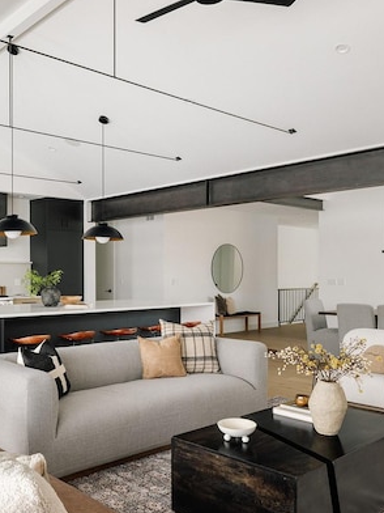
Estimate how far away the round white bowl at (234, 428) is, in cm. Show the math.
Opposite edges: (216, 423), (257, 428)
Actual size ≈ 20.8 cm
Apparent size = √((257 - 216)² + (428 - 423)²) = 41 px
Focal length ≈ 520 px
Depth = focal length · actual size / apparent size = 520 · 20.8 / 41 = 263.8 cm
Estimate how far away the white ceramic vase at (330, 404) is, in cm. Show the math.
Opposite edges: (327, 381), (327, 436)
Actual size ≈ 28.8 cm
Apparent size = 436 - 381 = 55 px
Depth = focal length · actual size / apparent size = 520 · 28.8 / 55 = 272.3 cm
